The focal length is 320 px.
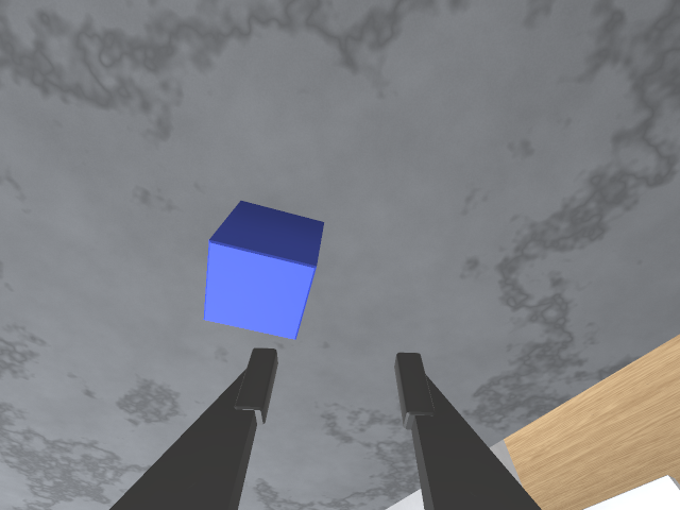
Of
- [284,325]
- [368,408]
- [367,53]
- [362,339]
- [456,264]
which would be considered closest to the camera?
[367,53]

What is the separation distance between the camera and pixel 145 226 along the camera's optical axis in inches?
8.38

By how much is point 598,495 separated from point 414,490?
2397mm

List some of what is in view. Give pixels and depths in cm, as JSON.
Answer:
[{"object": "cube", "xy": [261, 269], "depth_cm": 16.2}]

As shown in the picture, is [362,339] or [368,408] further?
[368,408]

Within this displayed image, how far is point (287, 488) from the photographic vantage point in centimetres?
39.4

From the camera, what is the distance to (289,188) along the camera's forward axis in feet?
0.643

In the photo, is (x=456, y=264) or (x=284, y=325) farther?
(x=456, y=264)

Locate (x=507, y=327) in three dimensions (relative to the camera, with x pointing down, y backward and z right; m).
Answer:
(0.056, -0.248, 0.130)

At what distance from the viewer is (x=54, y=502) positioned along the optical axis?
17.13 inches

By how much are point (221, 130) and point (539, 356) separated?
0.289 m

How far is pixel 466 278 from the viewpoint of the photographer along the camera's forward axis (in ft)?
0.741

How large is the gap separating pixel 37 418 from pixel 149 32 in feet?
1.299

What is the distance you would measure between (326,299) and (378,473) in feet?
0.849

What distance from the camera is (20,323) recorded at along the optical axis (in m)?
0.263

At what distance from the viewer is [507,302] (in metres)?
0.235

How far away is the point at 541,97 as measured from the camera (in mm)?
166

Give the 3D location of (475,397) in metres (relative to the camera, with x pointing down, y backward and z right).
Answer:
(0.131, -0.293, 0.124)
